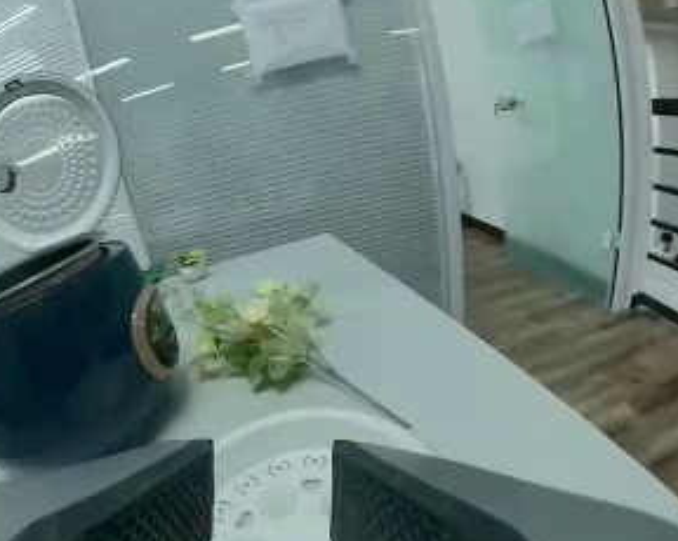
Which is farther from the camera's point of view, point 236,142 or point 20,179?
point 236,142

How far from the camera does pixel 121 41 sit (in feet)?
2.875

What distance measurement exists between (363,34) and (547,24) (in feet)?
3.682

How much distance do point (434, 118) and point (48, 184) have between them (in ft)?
3.732

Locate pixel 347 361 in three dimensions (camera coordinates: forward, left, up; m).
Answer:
(0.449, -0.012, -0.115)

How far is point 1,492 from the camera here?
1.91 inches

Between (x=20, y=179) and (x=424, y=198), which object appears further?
(x=424, y=198)

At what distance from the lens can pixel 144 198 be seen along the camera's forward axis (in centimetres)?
107.1

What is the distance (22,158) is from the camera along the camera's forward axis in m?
0.377

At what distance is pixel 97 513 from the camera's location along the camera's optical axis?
0.174 ft

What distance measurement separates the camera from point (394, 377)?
40.7cm

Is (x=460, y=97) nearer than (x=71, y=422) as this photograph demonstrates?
No

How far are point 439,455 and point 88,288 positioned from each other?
354 mm

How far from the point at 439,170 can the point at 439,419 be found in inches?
41.62

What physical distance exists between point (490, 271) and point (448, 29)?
65.17 inches

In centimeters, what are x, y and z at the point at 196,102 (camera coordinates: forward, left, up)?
(100.5, 43.8, 54.5)

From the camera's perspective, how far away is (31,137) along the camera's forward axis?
1.232 feet

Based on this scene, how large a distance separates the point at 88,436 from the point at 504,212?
2.630m

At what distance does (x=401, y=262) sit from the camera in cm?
134.5

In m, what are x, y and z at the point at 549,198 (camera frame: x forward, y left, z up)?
(1.937, -1.209, 0.398)

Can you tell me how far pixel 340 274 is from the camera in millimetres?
717

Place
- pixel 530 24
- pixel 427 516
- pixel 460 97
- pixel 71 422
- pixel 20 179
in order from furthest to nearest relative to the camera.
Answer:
pixel 460 97 > pixel 530 24 > pixel 20 179 > pixel 71 422 > pixel 427 516

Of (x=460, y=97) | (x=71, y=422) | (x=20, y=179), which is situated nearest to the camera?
(x=71, y=422)
